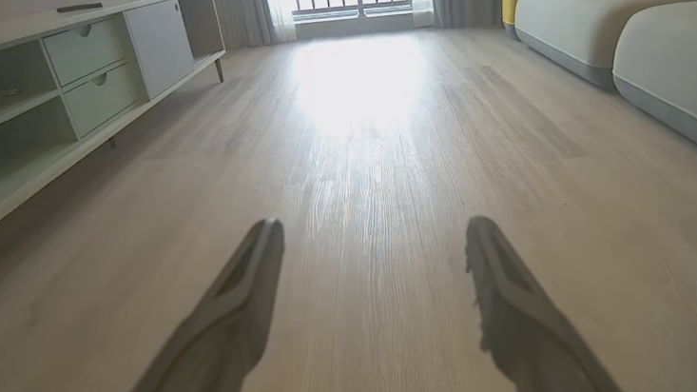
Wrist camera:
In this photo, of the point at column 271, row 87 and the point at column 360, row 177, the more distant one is the point at column 271, row 87.
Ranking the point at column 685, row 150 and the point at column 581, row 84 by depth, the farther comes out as the point at column 581, row 84.
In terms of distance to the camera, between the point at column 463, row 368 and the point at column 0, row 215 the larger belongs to the point at column 0, row 215.
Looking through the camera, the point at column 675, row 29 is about 4 ft away.
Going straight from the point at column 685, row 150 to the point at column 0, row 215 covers 6 ft.
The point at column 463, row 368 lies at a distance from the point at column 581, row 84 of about 5 ft.
